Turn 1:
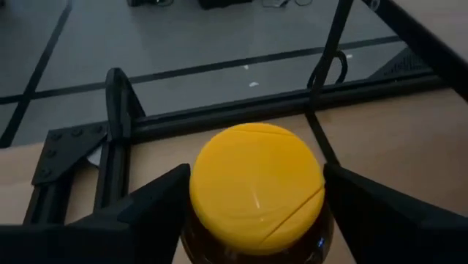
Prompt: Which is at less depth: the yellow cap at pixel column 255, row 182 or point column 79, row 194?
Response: The yellow cap at pixel column 255, row 182.

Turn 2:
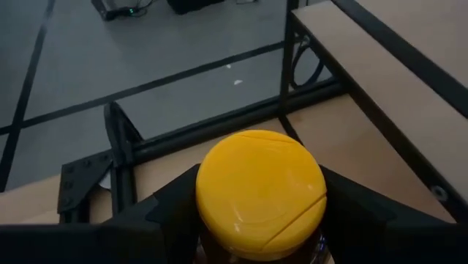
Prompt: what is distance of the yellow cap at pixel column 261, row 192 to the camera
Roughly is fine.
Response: 3 inches.

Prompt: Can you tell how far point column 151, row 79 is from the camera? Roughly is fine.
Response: 64 inches.

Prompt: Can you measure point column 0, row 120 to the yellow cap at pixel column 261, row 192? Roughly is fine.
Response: 85 inches.

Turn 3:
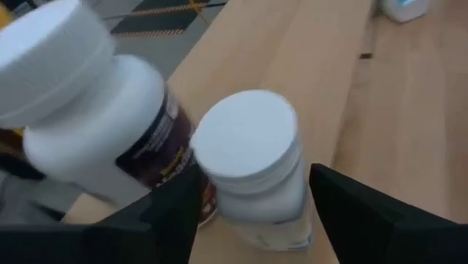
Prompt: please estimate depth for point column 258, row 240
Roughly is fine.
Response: 5 inches.

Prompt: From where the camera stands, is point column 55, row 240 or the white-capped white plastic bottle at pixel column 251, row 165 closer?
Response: Point column 55, row 240.

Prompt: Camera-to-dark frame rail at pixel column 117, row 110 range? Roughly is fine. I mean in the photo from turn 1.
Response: 10 inches.

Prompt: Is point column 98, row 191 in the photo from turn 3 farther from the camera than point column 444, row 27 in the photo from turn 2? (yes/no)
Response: No.

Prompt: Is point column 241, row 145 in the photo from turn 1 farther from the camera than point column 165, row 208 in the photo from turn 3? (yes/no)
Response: Yes.

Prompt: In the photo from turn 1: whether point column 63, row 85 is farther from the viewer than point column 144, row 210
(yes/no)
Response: Yes.

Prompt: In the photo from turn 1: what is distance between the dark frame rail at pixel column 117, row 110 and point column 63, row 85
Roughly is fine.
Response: 66 inches.

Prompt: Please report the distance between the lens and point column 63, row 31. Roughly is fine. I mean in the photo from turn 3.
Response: 3 inches.

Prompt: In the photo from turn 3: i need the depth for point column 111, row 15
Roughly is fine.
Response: 136 inches.

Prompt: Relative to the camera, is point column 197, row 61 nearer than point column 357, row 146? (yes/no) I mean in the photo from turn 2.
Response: No.

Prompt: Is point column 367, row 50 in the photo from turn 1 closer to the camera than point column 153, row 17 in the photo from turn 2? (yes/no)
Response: Yes.

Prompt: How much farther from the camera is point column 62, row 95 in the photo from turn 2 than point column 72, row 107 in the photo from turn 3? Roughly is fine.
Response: 61 inches.

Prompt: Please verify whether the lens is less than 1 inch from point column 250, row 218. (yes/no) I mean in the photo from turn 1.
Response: No.

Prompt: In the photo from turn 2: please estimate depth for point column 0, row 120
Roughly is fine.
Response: 61 inches.

